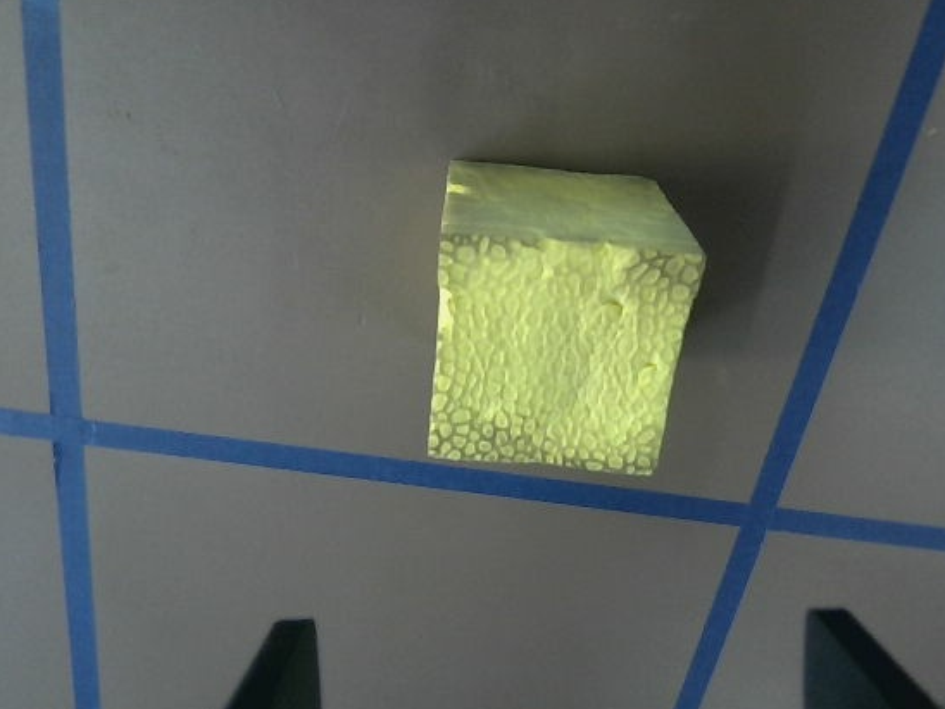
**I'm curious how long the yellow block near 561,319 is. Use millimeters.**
81

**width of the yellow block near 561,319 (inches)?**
2.2

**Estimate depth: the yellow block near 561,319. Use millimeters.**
181

